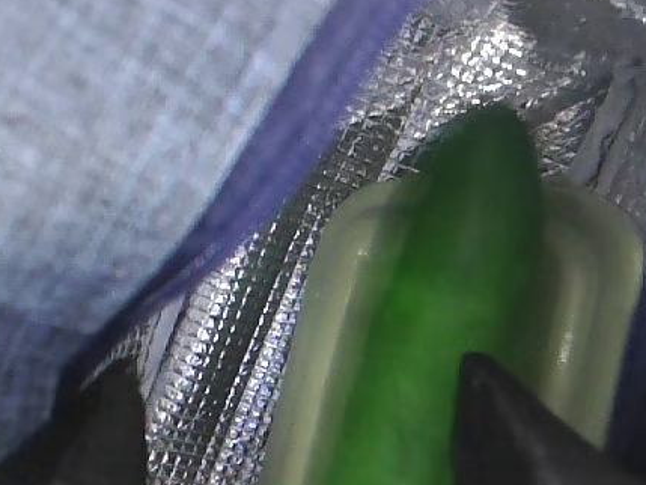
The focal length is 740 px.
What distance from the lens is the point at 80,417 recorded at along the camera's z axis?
9.3 cm

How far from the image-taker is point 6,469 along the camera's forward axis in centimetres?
8.3

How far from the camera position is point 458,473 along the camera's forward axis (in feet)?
0.347

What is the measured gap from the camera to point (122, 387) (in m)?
0.103

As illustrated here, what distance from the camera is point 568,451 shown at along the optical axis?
89mm

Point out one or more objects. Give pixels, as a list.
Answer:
- cucumber (417, 416)
- lunch box (591, 301)

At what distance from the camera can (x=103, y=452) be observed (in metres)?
0.090

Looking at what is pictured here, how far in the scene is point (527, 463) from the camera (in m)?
0.086
